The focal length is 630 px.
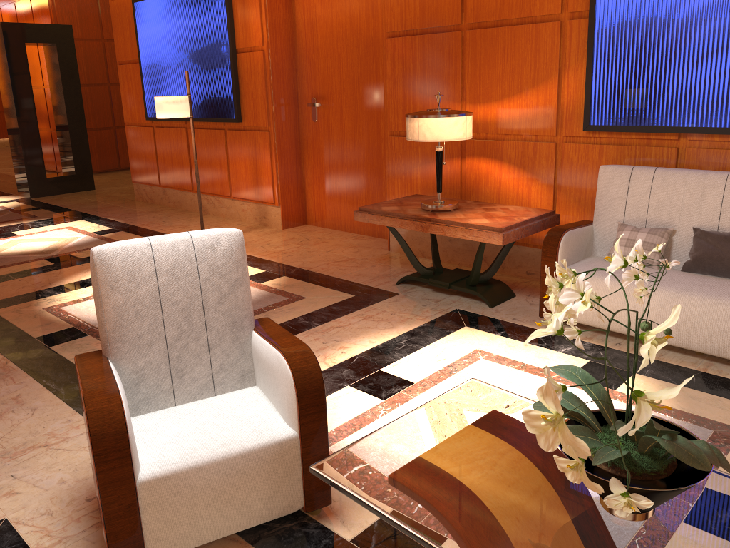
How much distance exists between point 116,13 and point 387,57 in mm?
4716

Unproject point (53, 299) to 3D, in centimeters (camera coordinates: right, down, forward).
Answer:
(-233, 38, 473)

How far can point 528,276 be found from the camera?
4.82 metres

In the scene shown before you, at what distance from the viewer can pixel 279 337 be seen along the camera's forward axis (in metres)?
2.32

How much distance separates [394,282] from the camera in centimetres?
484

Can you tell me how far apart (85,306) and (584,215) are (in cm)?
359

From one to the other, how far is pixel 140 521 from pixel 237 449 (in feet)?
1.13

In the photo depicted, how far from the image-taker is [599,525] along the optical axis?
143 centimetres

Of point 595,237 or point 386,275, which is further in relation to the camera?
point 386,275

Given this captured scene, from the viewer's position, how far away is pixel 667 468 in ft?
4.56

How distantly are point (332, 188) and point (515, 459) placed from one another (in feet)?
16.7

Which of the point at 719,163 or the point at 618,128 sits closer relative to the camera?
the point at 719,163

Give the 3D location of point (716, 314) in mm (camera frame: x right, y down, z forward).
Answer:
(1778, 331, 3193)

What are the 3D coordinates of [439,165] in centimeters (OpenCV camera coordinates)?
(52, -57, 438)

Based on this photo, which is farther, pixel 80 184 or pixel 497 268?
pixel 80 184

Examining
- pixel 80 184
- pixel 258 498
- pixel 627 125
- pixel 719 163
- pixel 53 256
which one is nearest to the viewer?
pixel 258 498

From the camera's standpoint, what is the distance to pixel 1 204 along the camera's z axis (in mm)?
9018

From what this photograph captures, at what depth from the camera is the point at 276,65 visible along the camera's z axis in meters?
6.41

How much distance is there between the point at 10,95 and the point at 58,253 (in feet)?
14.3

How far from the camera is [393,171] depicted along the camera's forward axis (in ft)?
17.9

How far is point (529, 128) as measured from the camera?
14.8 ft

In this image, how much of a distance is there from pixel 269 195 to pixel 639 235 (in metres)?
4.07

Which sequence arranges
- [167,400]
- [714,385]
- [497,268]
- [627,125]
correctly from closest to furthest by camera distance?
[167,400]
[714,385]
[627,125]
[497,268]
